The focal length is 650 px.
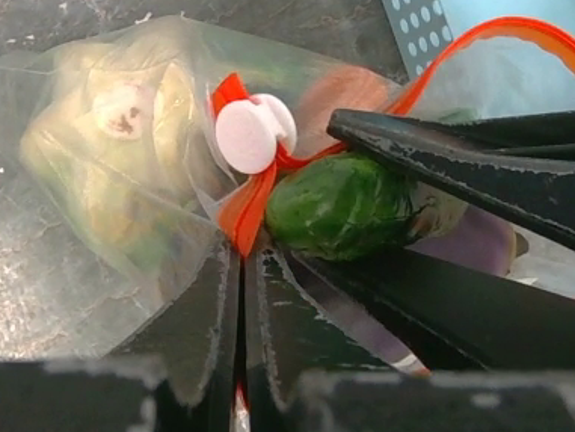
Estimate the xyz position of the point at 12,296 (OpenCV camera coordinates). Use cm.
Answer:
(-15.5, 4.5, 36.3)

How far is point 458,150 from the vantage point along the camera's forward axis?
0.13 m

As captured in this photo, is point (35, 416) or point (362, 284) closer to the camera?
point (35, 416)

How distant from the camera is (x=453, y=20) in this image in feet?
1.10

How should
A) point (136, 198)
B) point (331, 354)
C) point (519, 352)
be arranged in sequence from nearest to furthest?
point (331, 354), point (519, 352), point (136, 198)

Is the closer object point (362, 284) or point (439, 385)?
point (439, 385)

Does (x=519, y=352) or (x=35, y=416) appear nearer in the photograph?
(x=35, y=416)

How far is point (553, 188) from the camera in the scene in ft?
0.37

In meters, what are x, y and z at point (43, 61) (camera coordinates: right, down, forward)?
(-0.138, -0.087, 0.354)

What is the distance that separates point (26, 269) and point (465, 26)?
0.31 metres

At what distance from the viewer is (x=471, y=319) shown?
134 mm

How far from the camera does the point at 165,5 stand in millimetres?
375

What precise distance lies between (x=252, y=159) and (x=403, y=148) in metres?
0.03

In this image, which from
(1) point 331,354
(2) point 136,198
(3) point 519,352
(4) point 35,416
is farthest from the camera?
(2) point 136,198

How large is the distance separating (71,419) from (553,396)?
24 mm

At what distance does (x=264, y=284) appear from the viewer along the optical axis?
0.362 feet

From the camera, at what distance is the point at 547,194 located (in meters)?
0.11

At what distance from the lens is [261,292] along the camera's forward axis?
4.23 inches

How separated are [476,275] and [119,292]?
0.27 metres

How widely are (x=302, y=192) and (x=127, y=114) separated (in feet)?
0.27

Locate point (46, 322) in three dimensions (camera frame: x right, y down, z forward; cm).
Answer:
(-13.7, 6.0, 36.9)

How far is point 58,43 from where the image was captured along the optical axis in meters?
0.36

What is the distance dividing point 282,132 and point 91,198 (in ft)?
0.30
